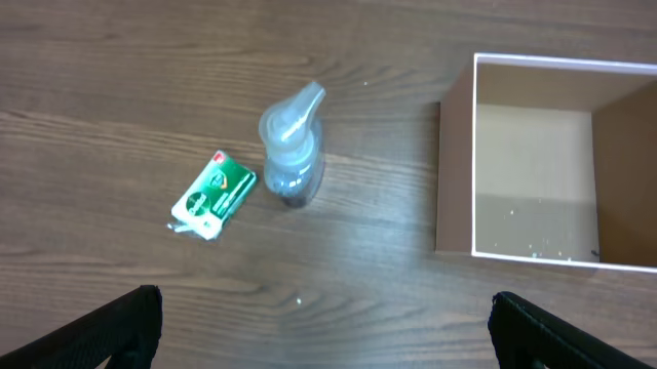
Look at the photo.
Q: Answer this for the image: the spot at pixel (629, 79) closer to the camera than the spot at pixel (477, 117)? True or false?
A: True
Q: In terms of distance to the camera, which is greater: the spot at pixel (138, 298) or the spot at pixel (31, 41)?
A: The spot at pixel (31, 41)
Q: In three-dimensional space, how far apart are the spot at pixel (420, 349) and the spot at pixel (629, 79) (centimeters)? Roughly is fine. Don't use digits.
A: Thirty-four centimetres
